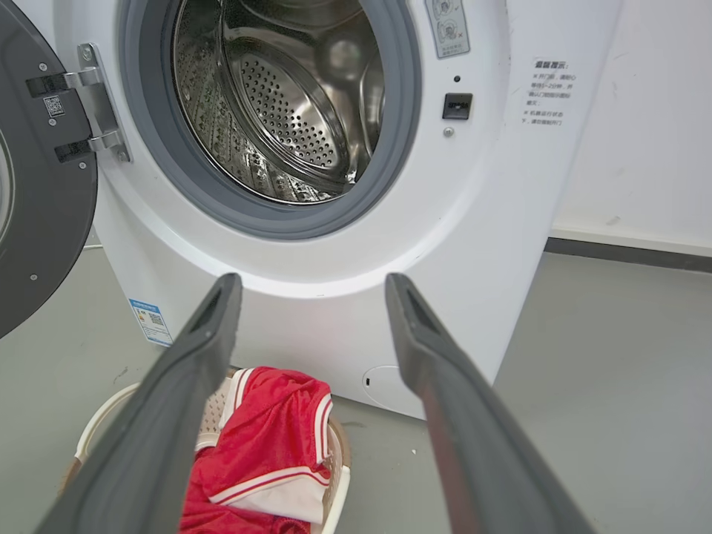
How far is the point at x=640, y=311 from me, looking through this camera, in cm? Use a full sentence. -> From the lens, the point at x=640, y=311 is about 84 centimeters away.
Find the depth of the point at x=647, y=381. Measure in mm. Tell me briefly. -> The depth of the point at x=647, y=381 is 694 millimeters.
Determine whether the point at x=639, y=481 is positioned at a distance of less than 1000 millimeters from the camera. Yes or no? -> Yes
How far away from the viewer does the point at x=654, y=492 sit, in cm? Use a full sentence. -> Relative to the camera, the point at x=654, y=492 sits at a depth of 54 centimeters.
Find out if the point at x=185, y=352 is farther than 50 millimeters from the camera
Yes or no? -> Yes
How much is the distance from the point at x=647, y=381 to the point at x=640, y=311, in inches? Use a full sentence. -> A straight line from the point at x=647, y=381 to the point at x=640, y=311 would be 8 inches long.
